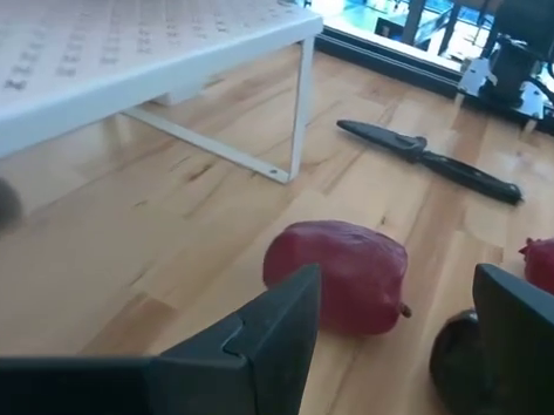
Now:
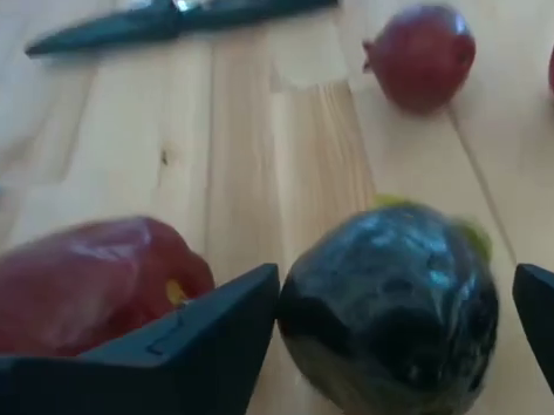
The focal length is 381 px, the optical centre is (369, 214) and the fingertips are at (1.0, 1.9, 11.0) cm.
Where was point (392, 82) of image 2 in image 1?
[536, 270]
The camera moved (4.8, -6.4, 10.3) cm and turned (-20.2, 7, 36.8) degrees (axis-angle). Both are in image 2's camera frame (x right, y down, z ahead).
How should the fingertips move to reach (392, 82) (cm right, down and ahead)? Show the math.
Match in image 1: (536, 270)
Lens distortion: small
With the camera's turn undone = (536, 270) rotated by (20.2, -7, -36.8) degrees = (451, 44)
Disparity in x = 451 - 392 = 59 px
Pixels from centre = 451 - 369 = 82 px
Depth = (focal length * move right - pixels from centre * move ahead) / disparity = (381 * 4.8 - 82 * 10.3) / 59 = (1828.8 - 844.6) / 59 = 984.2 / 59 = 16.7 cm
Right of the camera = (x - centre x) * depth / focal length = (392 - 369) * 16.7 / 381 = 1.0 cm
Down from the camera = (y - centre y) * depth / focal length = (82 - 214) * 16.7 / 381 = -5.8 cm
From the fingertips = (right, down, depth) - fingertips = (1.0, -5.8, 16.7) - (1.0, 1.9, 11.0) = (0.0, -7.7, 5.7) cm
Would closing now pinch that exact spot? no
